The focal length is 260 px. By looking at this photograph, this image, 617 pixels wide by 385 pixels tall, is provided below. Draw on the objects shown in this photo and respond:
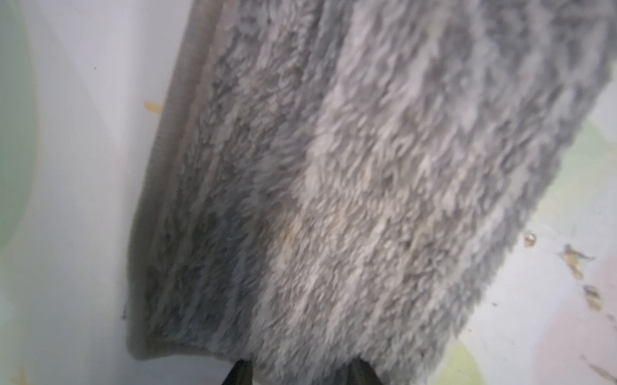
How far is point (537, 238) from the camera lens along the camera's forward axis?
0.244 ft

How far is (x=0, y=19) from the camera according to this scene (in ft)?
0.344

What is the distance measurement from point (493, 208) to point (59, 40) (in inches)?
6.43

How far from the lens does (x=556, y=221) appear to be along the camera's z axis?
0.073 m

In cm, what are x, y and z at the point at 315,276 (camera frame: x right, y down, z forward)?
(0.2, 2.8, 8.7)

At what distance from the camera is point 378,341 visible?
0.086 meters

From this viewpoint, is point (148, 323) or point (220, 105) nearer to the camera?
point (220, 105)

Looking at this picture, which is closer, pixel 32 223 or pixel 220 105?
pixel 220 105

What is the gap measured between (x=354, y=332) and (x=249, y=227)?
0.051 meters

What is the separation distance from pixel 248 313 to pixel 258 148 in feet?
0.191

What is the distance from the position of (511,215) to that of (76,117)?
159 mm

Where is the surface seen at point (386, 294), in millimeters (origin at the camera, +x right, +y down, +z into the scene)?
(26, 32, 84)

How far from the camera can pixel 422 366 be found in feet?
0.277

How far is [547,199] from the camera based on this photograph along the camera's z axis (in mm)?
73

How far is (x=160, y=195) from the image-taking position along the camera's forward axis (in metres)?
0.099

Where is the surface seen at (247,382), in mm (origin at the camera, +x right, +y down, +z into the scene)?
(-21, 61, 83)

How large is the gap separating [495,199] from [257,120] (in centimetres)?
7.6

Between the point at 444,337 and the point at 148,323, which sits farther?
the point at 148,323

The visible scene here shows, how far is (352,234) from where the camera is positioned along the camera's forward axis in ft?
0.275

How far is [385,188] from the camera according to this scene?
8.0 centimetres

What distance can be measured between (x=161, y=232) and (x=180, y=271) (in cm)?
1.7
